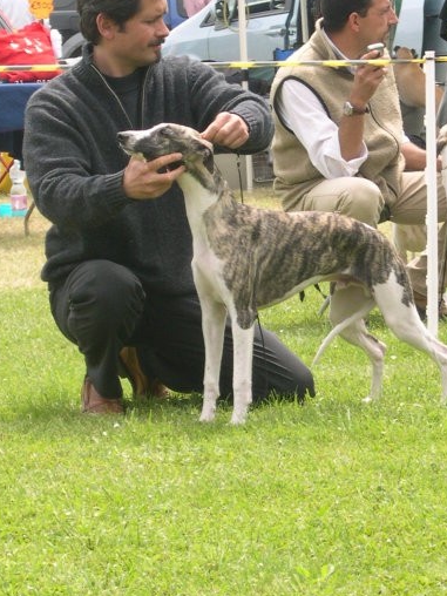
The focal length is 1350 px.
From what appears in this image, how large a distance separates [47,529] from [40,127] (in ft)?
5.63

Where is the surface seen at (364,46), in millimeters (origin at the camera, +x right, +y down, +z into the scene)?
(667, -1193, 6401)

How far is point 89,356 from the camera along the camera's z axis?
5.24 meters

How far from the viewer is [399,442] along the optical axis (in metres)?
4.48

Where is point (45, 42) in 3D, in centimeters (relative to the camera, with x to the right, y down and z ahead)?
(-151, -217, 1149)

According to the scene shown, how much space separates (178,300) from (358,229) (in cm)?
76

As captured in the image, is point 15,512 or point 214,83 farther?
point 214,83

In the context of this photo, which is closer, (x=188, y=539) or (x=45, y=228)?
(x=188, y=539)

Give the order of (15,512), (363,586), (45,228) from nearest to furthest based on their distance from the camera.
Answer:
1. (363,586)
2. (15,512)
3. (45,228)

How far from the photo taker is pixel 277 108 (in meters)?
6.31

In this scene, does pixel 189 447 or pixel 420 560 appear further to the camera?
pixel 189 447

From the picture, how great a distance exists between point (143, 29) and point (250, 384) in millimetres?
1341

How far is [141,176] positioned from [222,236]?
0.42 metres

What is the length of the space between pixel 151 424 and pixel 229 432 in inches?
14.4

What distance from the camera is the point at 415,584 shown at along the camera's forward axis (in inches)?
132

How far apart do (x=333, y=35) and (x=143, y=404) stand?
208 cm

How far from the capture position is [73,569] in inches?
140

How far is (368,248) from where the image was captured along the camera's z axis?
5.04 meters

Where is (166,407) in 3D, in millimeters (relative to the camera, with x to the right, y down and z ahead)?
(-230, 439, 5410)

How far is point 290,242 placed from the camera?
4.99 metres

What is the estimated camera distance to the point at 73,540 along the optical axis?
3.77 metres

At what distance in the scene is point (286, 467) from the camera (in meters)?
4.27

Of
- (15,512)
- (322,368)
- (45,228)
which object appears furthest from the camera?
(45,228)
